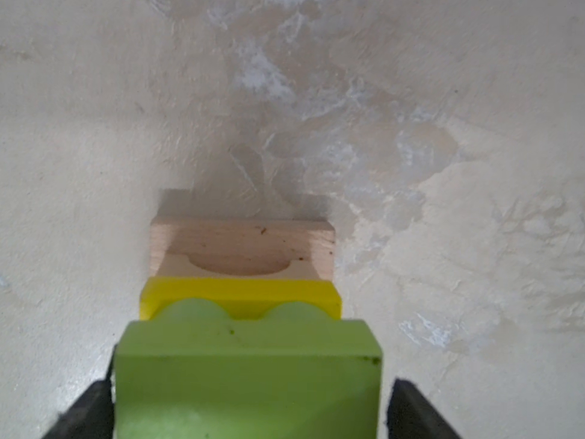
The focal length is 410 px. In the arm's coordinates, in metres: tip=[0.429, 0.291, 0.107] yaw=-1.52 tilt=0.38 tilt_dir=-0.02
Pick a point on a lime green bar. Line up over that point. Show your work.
Lime green bar: at (247, 418)
Spot straight below the gripper: (247, 411)
Offset right in the image ≈ 0.000 m
Offset up in the image ≈ 0.001 m
Image right, in the arm's axes = (cos(yaw), sin(yaw)) = (cos(-1.52), sin(-1.52)) = (0.051, -0.999)
Image up, in the arm's axes = (-sin(yaw), cos(yaw)) = (0.999, 0.051)
Move = offset right × image right + offset up × image up = 0.000 × (0.051, -0.999) + 0.001 × (0.999, 0.051) = (0.001, 0.000) m
New position = tip + move = (0.429, 0.291) + (0.001, 0.000) = (0.430, 0.291) m
Length of the move = √(0.001² + 0.000²) = 0.001 m
Lined up before moving (within 0.02 m)? 0.001 < 0.02, so yes
